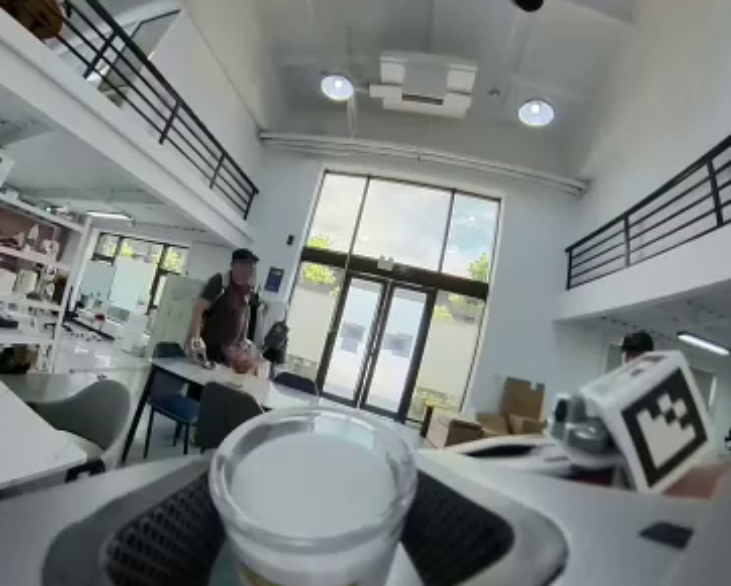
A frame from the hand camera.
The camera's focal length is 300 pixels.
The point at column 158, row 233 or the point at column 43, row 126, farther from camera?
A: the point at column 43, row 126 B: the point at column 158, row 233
B
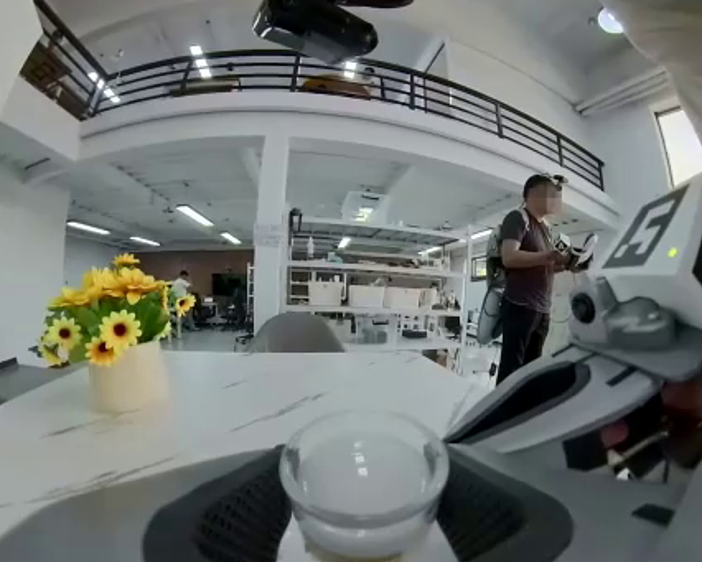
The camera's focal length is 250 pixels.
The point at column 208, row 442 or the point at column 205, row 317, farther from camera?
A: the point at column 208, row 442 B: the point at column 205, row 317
B
